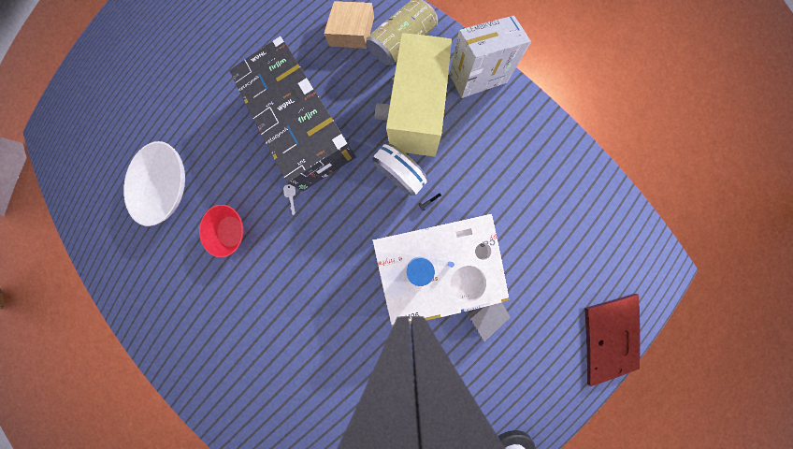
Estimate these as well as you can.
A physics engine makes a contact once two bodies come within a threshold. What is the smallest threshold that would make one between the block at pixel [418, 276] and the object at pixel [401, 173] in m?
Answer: ~0.053 metres
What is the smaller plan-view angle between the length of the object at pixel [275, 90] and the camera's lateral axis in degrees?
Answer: ~58°
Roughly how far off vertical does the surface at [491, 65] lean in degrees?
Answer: ~0°
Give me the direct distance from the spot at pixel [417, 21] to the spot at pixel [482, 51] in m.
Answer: ~0.159 metres
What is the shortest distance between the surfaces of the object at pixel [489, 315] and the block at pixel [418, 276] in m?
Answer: ~0.005 metres
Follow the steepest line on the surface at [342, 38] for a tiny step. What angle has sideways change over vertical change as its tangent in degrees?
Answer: ~2°
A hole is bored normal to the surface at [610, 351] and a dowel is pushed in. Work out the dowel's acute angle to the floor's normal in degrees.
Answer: ~0°
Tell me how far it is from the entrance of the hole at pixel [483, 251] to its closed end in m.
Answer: ~0.023 metres
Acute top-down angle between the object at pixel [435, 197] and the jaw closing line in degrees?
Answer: ~33°
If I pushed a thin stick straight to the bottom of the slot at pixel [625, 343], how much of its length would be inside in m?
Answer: ~0.005 metres
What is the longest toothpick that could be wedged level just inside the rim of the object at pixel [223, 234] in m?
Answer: ~0.085 metres
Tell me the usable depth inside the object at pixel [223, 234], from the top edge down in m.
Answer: ~0.033 metres
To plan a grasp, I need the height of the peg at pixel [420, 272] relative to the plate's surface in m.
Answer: ~0.039 metres
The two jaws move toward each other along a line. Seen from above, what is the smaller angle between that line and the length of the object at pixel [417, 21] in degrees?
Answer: ~47°
